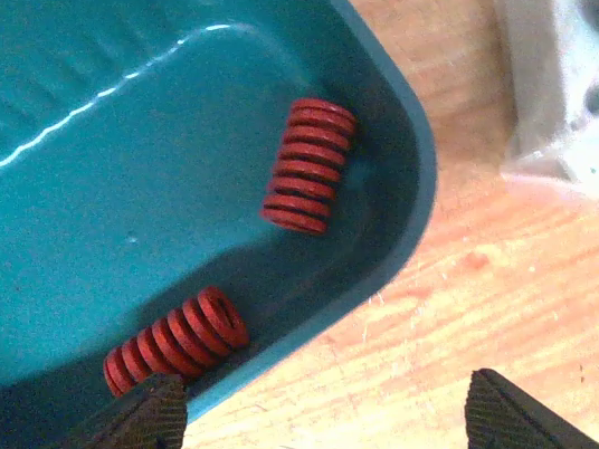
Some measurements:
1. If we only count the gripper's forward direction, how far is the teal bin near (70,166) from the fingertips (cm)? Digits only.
12.7
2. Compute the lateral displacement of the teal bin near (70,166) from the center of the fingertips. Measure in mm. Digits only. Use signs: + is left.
+124
